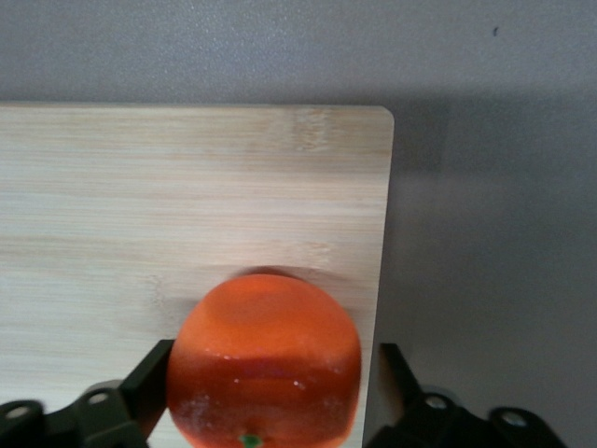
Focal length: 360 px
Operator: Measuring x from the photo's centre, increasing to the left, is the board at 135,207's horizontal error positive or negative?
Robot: positive
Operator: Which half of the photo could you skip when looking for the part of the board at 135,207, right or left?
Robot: right
